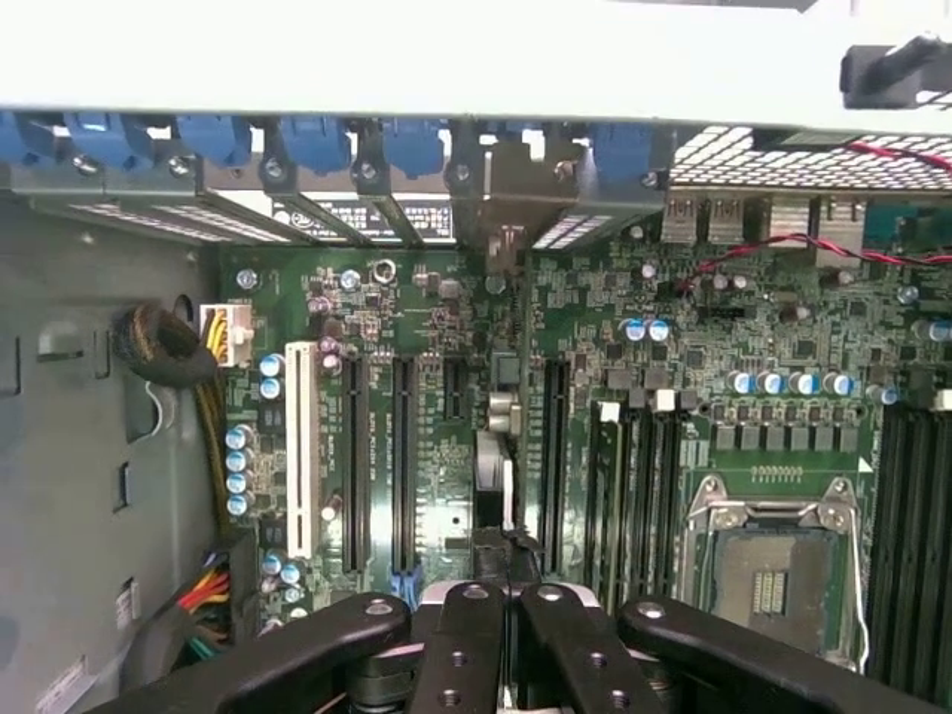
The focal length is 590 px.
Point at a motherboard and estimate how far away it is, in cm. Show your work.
Location: (676, 405)
Opposite edges: (228, 406), (894, 456)
Apparent size = sqrt((894 - 228)^2 + (456 - 406)^2) = 668 px
Actual size: about 27.8 cm
Depth = focal length * actual size / apparent size = 590 * 27.8 / 668 = 24.6 cm
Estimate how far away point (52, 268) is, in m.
0.150
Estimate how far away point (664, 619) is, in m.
0.095
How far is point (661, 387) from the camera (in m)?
0.238
